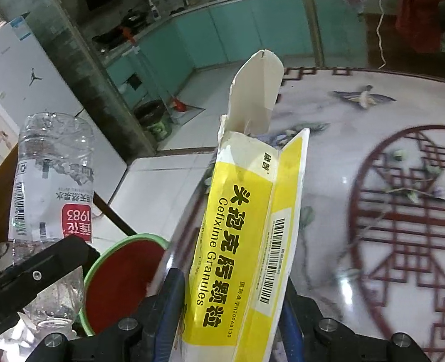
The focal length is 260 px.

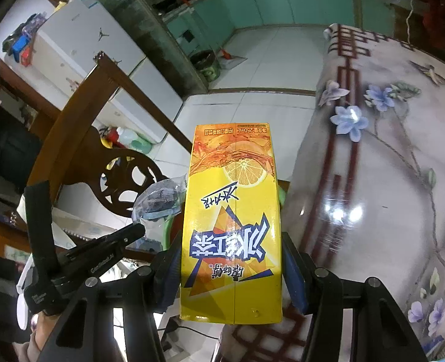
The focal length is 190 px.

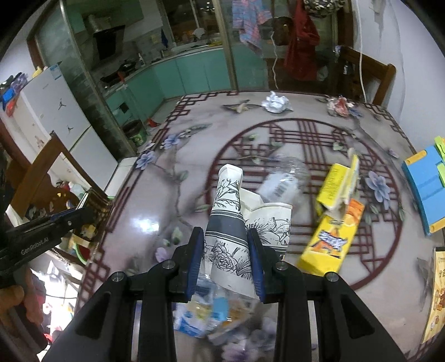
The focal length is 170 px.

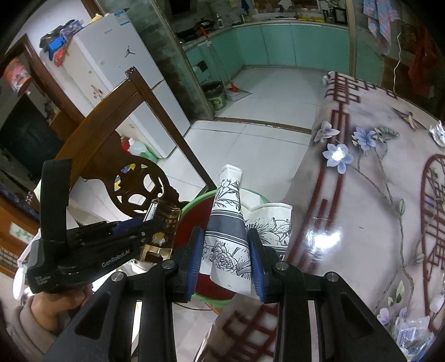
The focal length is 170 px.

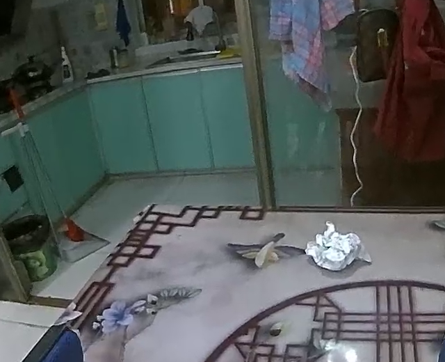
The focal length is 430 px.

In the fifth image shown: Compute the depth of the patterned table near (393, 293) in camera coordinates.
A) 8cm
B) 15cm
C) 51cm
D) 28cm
C)
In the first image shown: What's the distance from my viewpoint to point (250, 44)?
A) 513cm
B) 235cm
B)
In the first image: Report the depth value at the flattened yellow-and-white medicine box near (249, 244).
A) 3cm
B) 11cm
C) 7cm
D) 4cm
B)
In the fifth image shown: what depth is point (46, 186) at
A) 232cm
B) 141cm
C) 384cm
A)
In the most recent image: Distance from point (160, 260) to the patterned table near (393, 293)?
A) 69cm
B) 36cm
B)
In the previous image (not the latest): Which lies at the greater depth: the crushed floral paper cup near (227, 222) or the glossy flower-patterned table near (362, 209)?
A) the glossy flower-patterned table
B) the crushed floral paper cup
A)
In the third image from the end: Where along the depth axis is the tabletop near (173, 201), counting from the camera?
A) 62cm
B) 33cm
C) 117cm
B)
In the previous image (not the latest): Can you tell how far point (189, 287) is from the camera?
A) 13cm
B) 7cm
B)
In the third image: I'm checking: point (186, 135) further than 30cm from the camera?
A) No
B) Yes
B)
